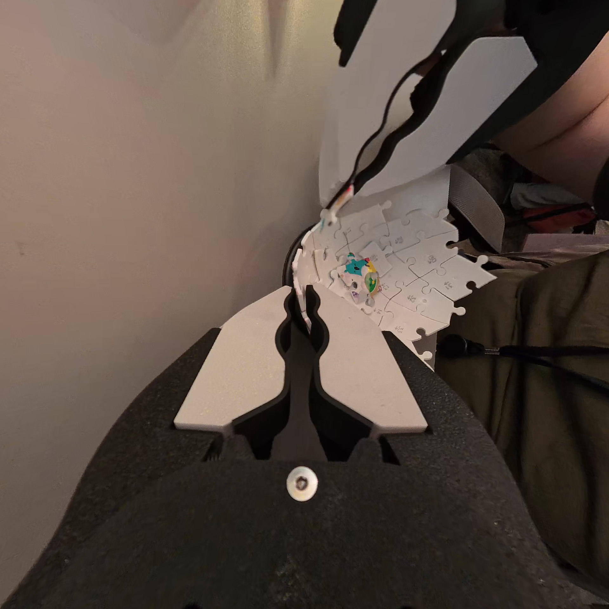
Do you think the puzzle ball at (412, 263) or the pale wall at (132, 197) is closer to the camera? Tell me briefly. That would be the pale wall.
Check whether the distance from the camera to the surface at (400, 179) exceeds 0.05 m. Yes.
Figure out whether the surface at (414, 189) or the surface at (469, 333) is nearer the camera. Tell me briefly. The surface at (414, 189) is closer.
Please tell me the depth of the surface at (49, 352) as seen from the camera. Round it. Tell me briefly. About 0.11 m from the camera.
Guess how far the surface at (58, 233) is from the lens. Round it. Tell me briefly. I'd estimate 0.11 m.
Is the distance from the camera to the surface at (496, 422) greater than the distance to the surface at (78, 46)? Yes.
